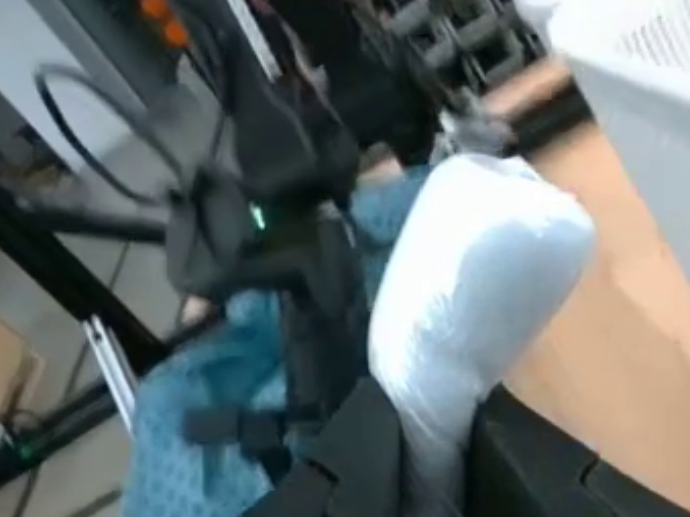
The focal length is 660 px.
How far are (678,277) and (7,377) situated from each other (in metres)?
3.444

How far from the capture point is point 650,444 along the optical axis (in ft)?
1.113

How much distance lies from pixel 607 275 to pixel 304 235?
224 millimetres

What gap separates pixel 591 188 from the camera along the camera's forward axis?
54.1 centimetres

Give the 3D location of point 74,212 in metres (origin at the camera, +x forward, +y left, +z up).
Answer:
(0.613, 0.248, 0.041)

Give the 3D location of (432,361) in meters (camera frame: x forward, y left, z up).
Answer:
(0.089, -0.012, -0.014)

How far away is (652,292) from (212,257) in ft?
0.905

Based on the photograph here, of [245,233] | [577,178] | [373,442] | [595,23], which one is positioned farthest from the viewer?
[577,178]

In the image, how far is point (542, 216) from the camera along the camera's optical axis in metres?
0.083

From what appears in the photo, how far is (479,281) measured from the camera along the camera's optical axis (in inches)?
3.32

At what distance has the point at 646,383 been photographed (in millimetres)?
368

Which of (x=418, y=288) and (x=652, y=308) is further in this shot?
(x=652, y=308)

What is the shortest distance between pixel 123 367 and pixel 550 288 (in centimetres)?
62.0

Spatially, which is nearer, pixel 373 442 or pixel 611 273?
pixel 373 442

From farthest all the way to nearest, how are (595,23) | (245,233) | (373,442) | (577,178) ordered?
(577,178) → (245,233) → (595,23) → (373,442)

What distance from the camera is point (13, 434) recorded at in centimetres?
76.0

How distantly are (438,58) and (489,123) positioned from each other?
1519 millimetres

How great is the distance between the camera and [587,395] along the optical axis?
38.6 centimetres

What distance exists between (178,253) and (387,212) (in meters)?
0.243

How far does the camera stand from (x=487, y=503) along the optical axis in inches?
3.12

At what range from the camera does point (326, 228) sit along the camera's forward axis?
0.367 metres

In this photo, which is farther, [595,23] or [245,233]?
[245,233]

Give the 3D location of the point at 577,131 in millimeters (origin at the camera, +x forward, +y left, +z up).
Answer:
(620, -218, 119)
